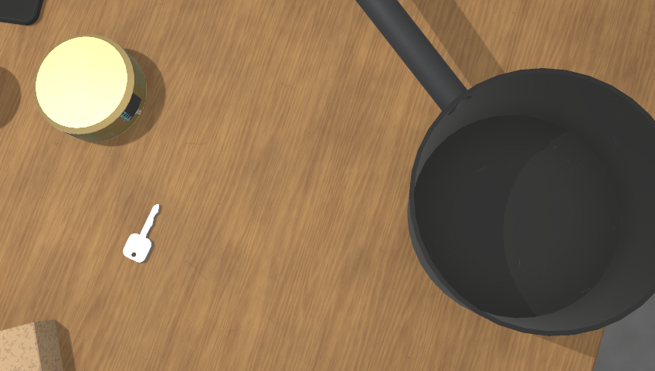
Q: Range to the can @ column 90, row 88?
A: About 480 mm
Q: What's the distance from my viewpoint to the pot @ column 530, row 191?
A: About 465 mm
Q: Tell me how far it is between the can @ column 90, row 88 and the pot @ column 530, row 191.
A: About 359 mm
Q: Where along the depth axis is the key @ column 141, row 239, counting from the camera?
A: About 488 mm
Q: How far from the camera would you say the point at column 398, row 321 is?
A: About 462 mm
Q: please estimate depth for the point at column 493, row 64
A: About 488 mm
